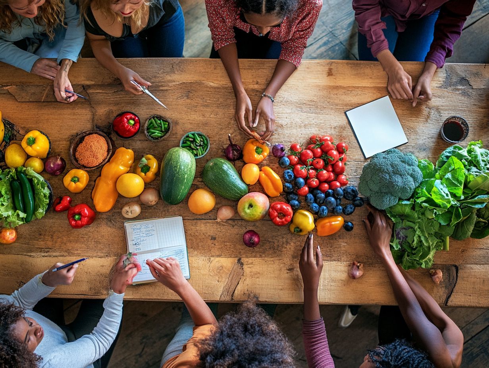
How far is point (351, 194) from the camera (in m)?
1.659
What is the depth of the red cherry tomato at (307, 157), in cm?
167.3
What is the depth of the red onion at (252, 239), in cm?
162.1
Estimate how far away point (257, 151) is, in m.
1.678
